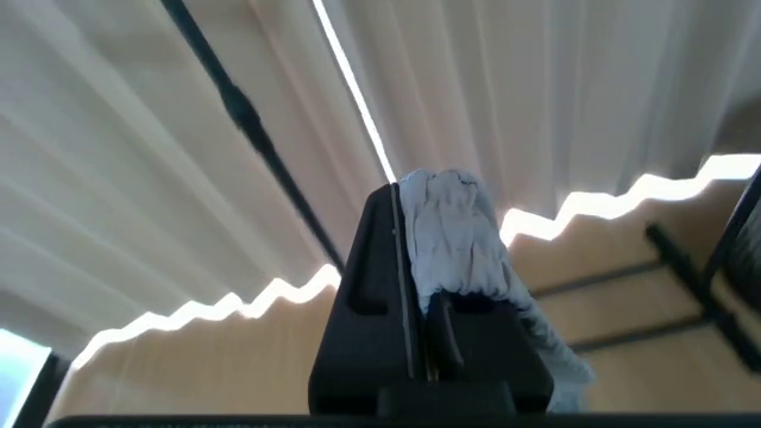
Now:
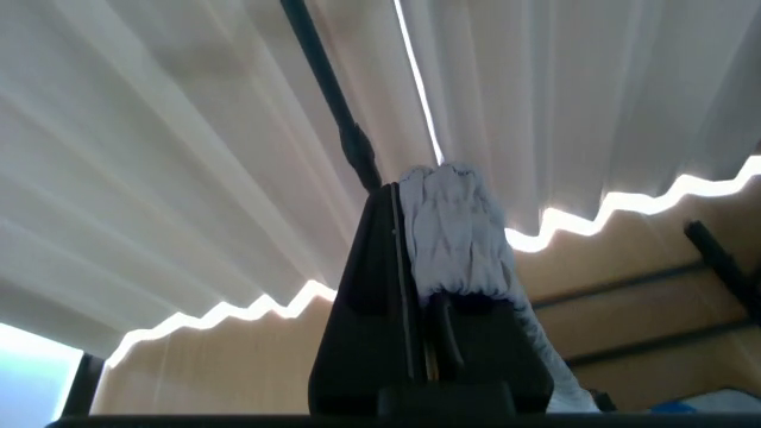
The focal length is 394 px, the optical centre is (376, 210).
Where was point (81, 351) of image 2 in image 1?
[49, 349]
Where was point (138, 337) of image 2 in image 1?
[107, 337]
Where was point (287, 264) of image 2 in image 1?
[249, 262]
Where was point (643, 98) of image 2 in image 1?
[580, 91]
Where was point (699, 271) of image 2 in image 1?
[656, 271]
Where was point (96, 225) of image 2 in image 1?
[56, 213]
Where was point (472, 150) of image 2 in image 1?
[415, 143]
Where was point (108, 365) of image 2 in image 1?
[74, 367]
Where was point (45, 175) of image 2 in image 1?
[1, 159]
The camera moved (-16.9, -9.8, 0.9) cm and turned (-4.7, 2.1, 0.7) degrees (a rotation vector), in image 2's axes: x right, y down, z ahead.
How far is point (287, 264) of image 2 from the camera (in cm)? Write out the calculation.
Match in image 1: (249, 262)
Lens distortion: small
Without the rotation = (249, 262) rotated by (4.7, -2.1, -0.7) degrees = (234, 231)
Shift in x = 234 - 287 = -53 px
Pixels from centre = 234 - 376 = -142 px
Depth = (focal length × move right - pixels from centre × move ahead) / shift = (394 × (-16.9) - (-142) × 0.9) / (-53) = (-6658.6 - (-127.8)) / (-53) = -6530.8 / (-53) = 123.2 cm
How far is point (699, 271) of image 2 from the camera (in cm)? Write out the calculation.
Match in image 1: (656, 271)
Lens distortion: small
Without the rotation = (656, 271) rotated by (4.7, -2.1, -0.7) degrees = (633, 234)
Shift in x = 633 - 699 = -66 px
Pixels from centre = 633 - 376 = 257 px
Depth = (focal length × move right - pixels from centre × move ahead) / shift = (394 × (-16.9) - 257 × 0.9) / (-66) = (-6658.6 - 231.3) / (-66) = -6889.9 / (-66) = 104.4 cm
